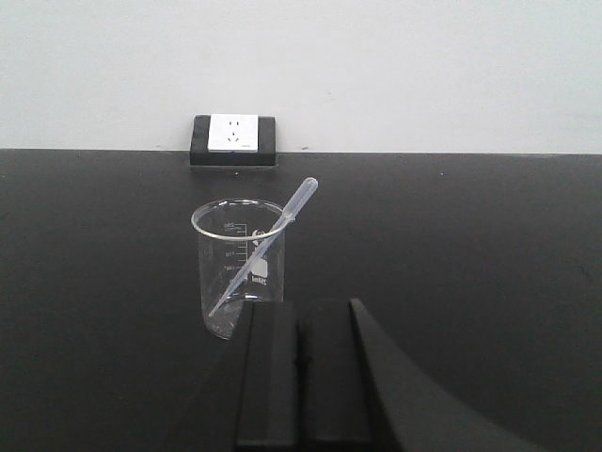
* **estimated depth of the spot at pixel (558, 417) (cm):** 31.7
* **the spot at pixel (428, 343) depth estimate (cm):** 38.4
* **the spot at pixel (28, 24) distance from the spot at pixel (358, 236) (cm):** 66.8
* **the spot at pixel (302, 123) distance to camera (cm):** 87.9
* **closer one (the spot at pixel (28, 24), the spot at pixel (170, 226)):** spot at pixel (170, 226)
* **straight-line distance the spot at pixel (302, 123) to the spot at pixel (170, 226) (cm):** 38.9
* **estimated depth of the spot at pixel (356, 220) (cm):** 61.1
